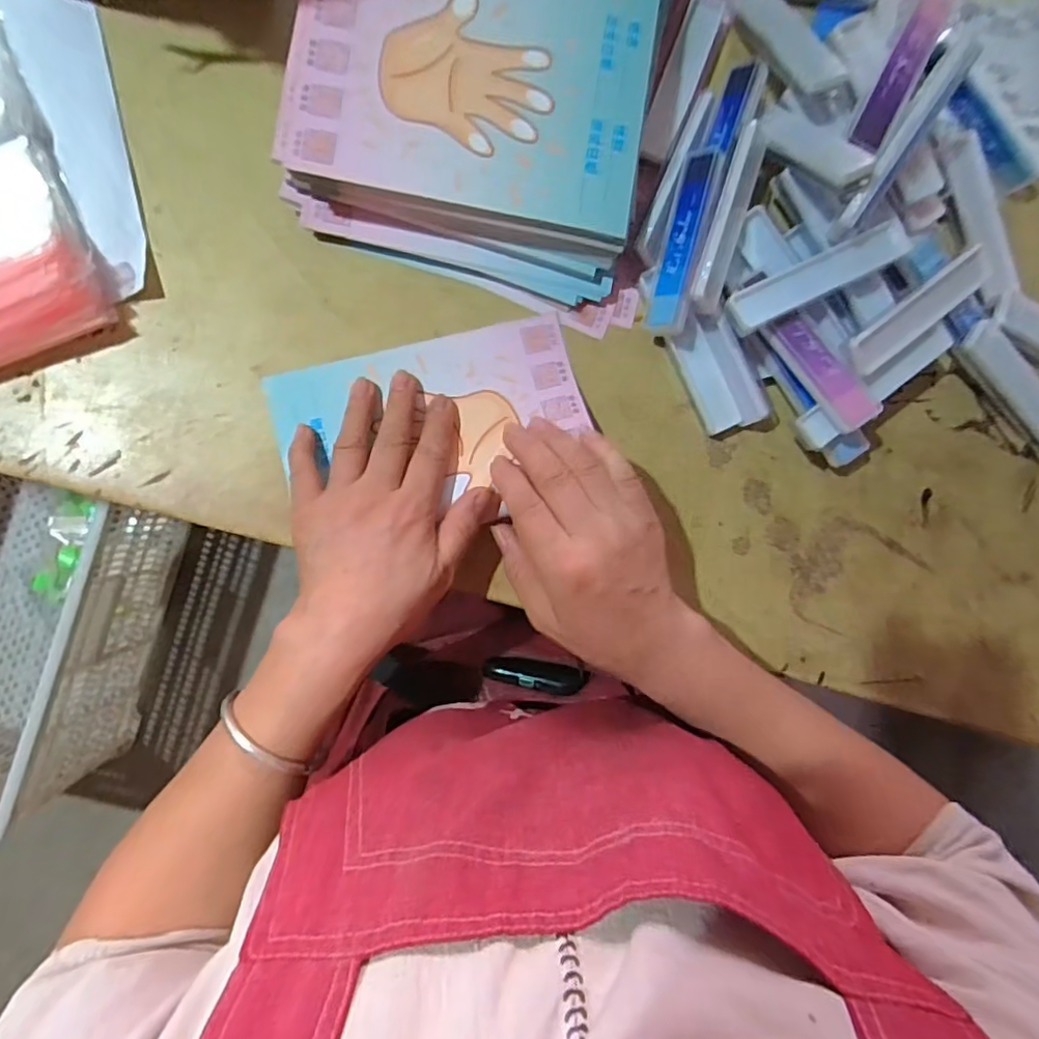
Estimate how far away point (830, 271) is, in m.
0.379
